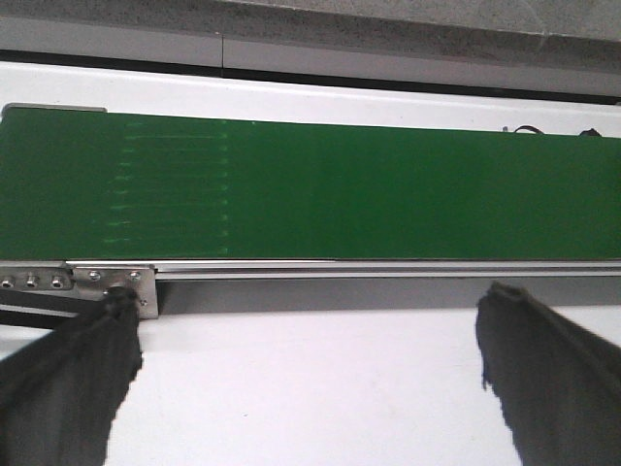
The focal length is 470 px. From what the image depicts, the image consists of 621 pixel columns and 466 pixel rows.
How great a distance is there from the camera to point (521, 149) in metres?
0.445

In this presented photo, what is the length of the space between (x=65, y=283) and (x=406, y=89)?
0.461 meters

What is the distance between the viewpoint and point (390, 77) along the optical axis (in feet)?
1.967

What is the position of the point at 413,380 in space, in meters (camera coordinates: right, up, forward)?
(0.077, -0.126, 0.359)

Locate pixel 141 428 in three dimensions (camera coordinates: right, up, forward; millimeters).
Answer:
(-110, -140, 310)

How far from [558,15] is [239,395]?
576 millimetres

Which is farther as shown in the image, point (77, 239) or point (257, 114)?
point (257, 114)

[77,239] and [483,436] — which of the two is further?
[483,436]

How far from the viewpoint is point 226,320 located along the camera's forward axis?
368 millimetres

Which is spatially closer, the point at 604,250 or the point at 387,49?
the point at 604,250

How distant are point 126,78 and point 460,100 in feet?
1.332

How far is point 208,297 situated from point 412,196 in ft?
0.601

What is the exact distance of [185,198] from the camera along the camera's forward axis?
0.352m

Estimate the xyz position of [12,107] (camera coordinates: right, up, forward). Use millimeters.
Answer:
(-240, 84, 385)

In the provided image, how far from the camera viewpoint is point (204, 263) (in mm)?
320

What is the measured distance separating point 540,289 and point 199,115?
38.4 centimetres

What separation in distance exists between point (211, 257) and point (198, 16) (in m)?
0.307

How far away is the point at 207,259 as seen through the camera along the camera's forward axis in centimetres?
32.1

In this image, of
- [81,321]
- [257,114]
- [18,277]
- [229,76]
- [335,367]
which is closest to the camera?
[81,321]

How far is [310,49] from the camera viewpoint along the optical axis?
1.820ft

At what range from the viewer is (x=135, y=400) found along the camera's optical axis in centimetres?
32.1

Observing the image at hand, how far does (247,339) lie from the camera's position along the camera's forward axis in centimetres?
36.1

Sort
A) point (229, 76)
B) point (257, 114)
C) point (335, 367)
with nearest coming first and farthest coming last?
point (335, 367) → point (257, 114) → point (229, 76)
